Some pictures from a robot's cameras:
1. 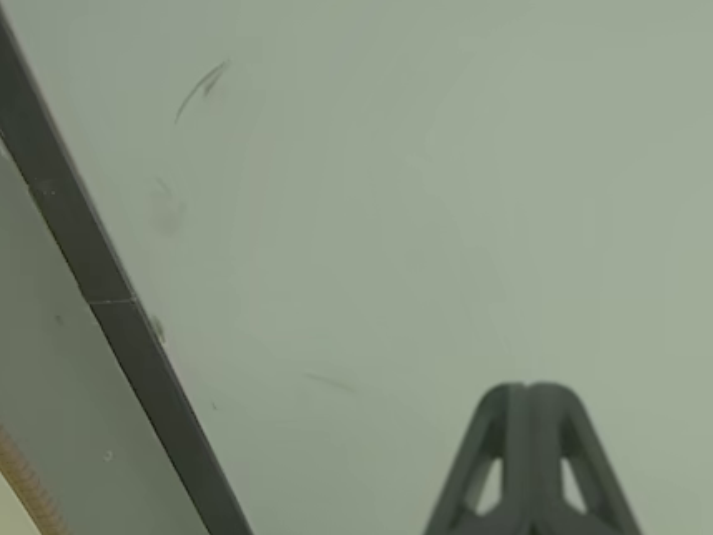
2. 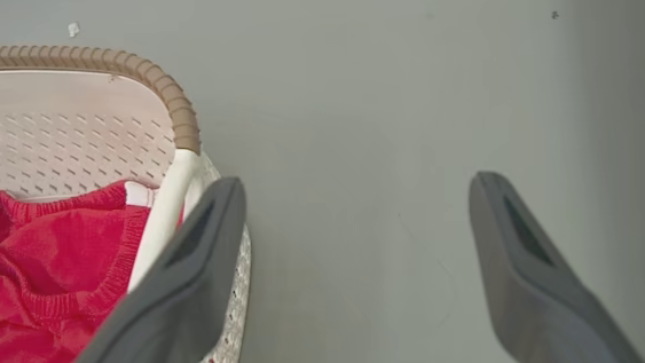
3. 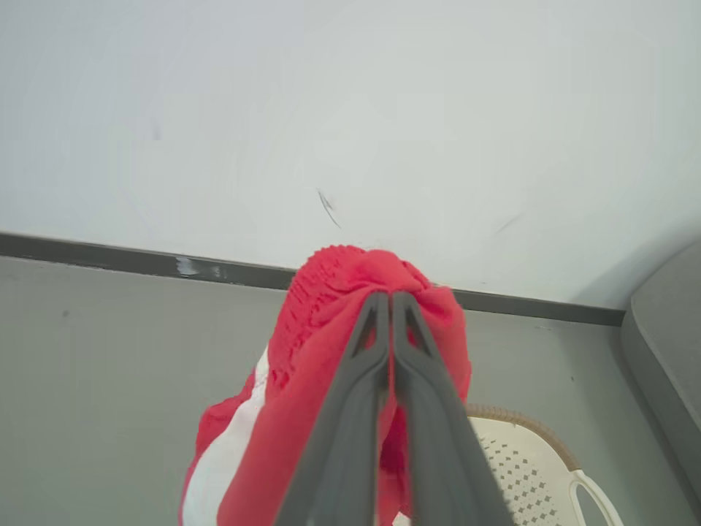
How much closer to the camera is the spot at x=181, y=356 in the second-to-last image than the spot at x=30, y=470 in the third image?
27.7 centimetres.
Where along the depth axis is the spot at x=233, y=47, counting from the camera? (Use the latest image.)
33.2 centimetres.
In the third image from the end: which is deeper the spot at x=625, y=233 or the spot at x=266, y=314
The spot at x=266, y=314.
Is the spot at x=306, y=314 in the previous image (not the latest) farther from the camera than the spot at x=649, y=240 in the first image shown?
No.
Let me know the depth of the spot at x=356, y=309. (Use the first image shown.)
63.4 centimetres.
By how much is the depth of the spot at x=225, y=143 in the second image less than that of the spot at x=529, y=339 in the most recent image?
16.7 centimetres.
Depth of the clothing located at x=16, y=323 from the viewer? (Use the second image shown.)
32.6 centimetres.
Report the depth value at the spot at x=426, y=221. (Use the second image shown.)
34.8 centimetres.
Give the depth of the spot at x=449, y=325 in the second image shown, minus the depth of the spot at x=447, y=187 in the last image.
-11.1 centimetres.
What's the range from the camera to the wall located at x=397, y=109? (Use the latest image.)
36.6 centimetres.
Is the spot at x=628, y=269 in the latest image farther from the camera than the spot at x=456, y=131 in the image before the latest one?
Yes.
